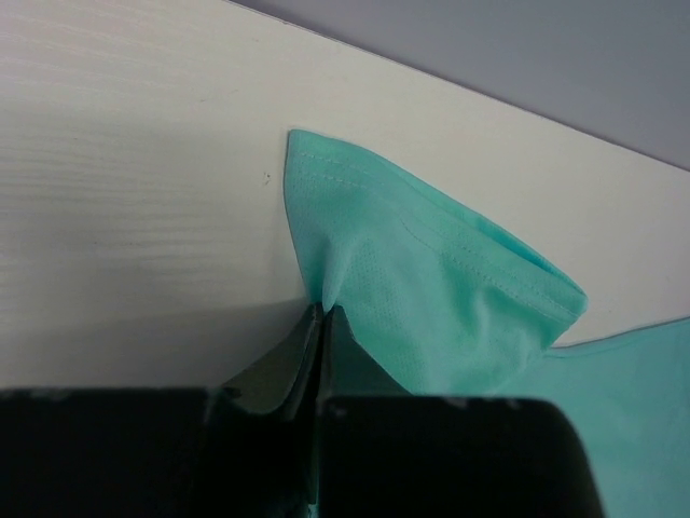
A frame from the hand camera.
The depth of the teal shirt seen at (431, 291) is 7.2 inches.
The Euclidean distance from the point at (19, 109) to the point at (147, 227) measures 1.6 inches.
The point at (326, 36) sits 6.0 inches from the camera.
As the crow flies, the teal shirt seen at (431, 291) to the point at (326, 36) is 4.3 inches.
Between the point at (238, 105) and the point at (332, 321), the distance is 3.0 inches.
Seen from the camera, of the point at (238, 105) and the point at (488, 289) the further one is the point at (488, 289).
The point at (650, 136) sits 11.4 inches from the camera.
